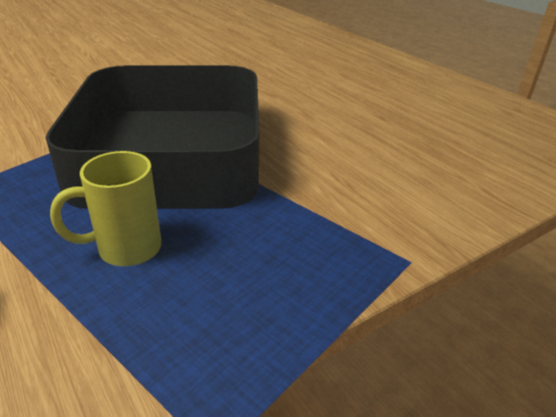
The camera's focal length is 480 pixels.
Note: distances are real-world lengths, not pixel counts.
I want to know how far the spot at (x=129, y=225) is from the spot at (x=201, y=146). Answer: 26.1 centimetres
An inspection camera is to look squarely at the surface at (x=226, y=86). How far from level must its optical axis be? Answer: 0 deg
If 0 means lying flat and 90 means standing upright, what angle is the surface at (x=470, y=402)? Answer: 0 deg
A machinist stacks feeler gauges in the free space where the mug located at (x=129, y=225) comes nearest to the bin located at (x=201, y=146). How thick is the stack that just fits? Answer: 3.4 centimetres
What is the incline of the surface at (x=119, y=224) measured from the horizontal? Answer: 90 deg
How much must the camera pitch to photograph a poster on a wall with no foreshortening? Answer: 36 deg
